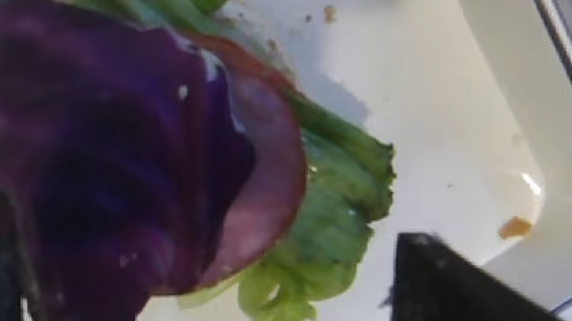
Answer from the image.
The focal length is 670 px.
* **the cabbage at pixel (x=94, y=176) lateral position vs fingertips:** Left by 2.4 centimetres
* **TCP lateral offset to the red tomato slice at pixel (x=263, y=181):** Right by 1.3 centimetres
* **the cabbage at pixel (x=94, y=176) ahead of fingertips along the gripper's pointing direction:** 2.6 centimetres
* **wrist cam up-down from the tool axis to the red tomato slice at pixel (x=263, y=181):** Up by 0.4 centimetres
